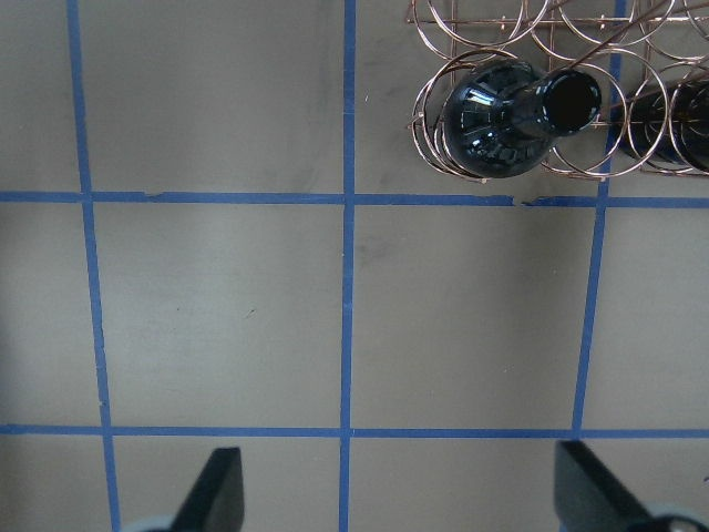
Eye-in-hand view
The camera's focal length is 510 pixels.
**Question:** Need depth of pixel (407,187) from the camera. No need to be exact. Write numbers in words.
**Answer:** Forty-eight centimetres.

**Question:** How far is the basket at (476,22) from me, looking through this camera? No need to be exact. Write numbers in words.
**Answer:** Forty-five centimetres.

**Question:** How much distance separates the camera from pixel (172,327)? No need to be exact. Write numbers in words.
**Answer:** Fifty centimetres.

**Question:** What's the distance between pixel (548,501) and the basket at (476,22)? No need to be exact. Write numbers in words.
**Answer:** Forty-eight centimetres.

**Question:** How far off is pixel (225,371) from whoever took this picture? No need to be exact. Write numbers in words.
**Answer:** Fifty-one centimetres.

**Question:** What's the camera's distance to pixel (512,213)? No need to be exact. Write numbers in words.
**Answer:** Forty-eight centimetres.

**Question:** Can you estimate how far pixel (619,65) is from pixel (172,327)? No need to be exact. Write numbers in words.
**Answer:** Forty-eight centimetres.

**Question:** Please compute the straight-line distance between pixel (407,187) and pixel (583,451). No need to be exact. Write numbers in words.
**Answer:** Thirty-six centimetres.

